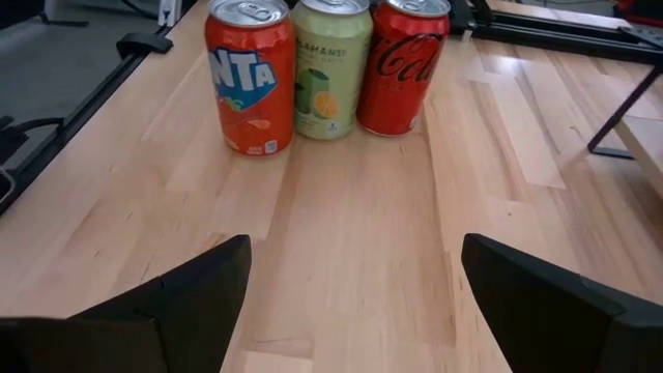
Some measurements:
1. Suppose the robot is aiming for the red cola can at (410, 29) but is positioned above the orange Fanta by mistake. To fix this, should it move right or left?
right
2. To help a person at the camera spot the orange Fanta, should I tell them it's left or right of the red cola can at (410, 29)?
left
